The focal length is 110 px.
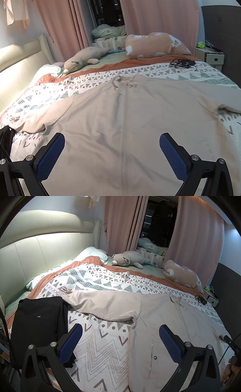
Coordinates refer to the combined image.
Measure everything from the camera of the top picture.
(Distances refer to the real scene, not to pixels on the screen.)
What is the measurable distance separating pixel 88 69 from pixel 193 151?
1057 mm

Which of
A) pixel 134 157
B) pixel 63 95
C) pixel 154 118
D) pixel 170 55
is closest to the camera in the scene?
pixel 134 157

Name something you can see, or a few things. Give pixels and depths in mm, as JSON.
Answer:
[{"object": "collar", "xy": [126, 80], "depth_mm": 716}]

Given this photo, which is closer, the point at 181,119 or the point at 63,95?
the point at 181,119

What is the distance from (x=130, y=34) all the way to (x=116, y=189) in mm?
1628

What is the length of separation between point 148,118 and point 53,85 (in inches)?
32.85

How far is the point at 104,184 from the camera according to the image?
0.740 feet

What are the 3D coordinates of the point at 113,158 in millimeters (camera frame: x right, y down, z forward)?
(-17, 169, 292)

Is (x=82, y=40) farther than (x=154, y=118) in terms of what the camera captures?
Yes

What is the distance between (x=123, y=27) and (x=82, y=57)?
94.0 cm

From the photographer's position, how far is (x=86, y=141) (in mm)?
357

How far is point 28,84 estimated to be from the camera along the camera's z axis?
100.4cm

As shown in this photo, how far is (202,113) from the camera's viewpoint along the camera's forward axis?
14.31 inches

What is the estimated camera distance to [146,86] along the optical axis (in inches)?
24.36

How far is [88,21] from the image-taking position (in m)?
1.415

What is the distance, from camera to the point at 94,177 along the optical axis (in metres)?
0.242

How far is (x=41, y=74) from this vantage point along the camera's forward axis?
111.3 centimetres

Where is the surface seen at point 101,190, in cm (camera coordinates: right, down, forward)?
(-4.2, 22.5, 21.1)
